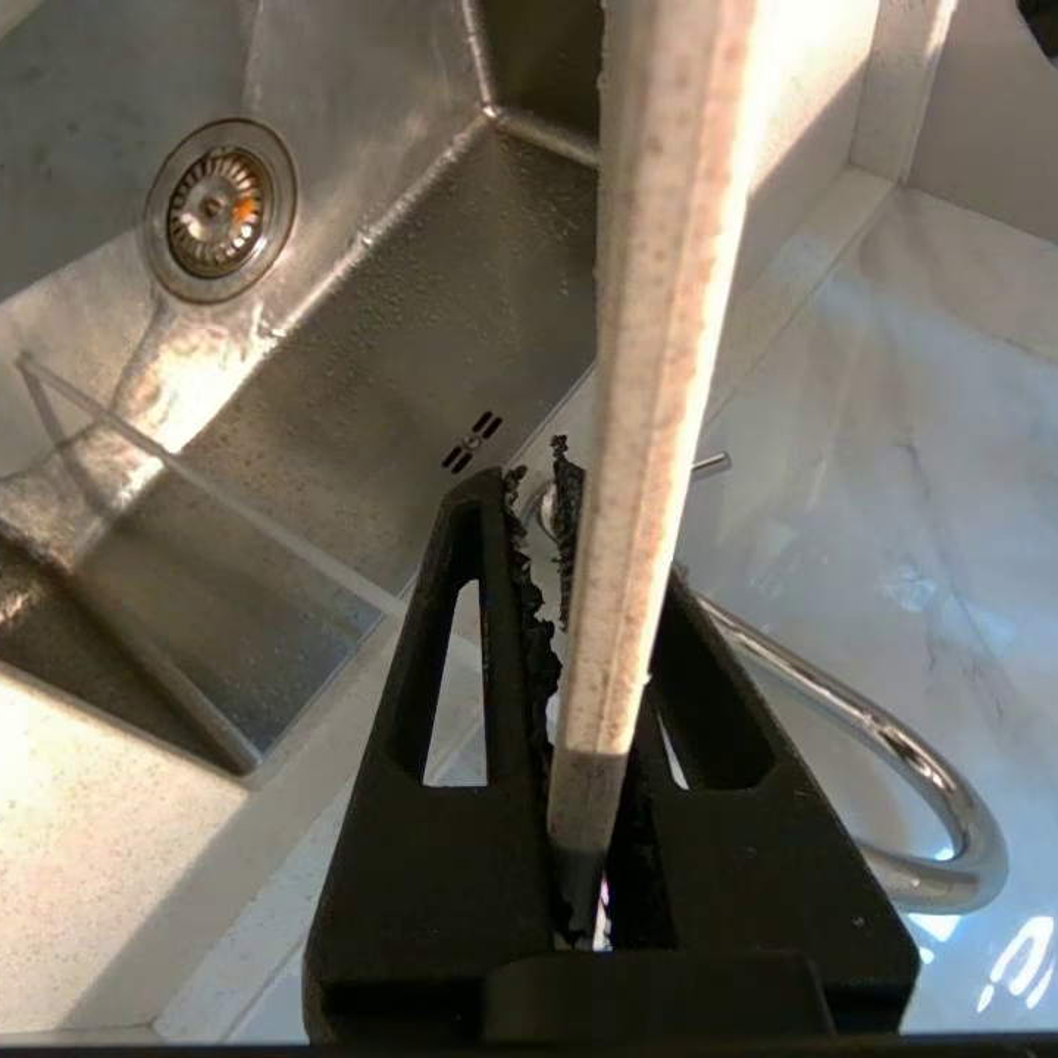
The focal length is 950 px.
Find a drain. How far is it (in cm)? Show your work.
Location: (219, 210)
Endpoints: (208, 301), (231, 120)
Apparent span = √((231 − 208)² + (301 − 120)²) = 182 px
Real span ≈ 10.9 cm
Distance = focal length × real span / apparent span = 950 × 10.9 / 182 = 56.9 cm
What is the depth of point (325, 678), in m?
0.581
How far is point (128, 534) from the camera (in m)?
0.627
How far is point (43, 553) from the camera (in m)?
0.589
